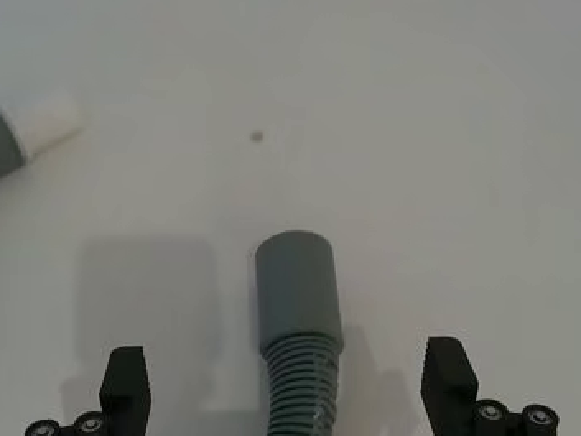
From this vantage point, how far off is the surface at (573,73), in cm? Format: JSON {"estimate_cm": 27.8}
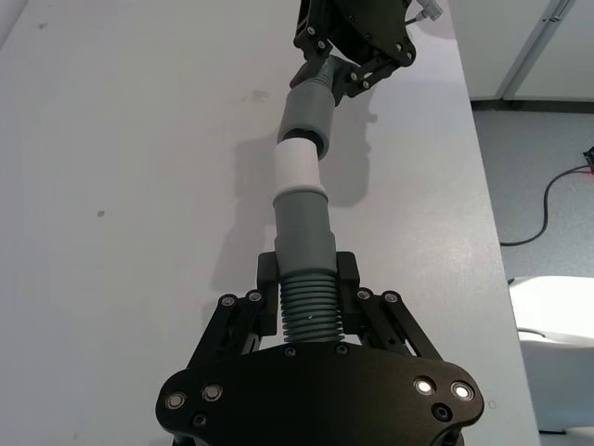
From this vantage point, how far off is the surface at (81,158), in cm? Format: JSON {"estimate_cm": 34.8}
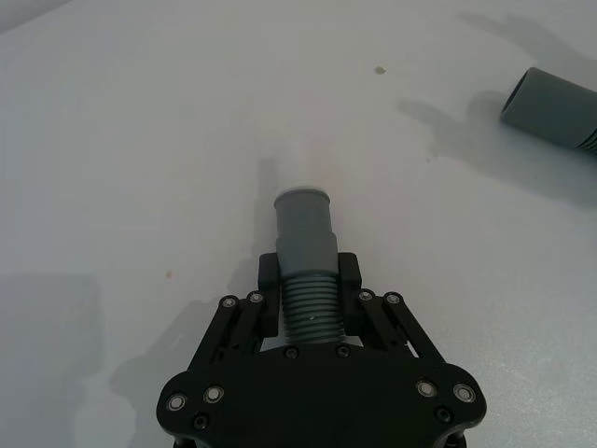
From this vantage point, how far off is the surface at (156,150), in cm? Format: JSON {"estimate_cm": 21.6}
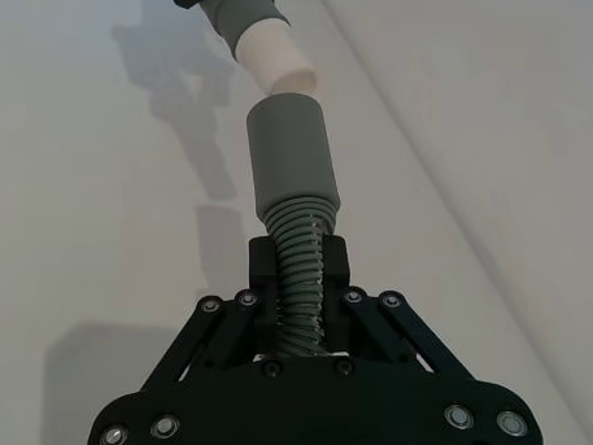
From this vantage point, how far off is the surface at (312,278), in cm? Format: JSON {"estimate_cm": 15.9}
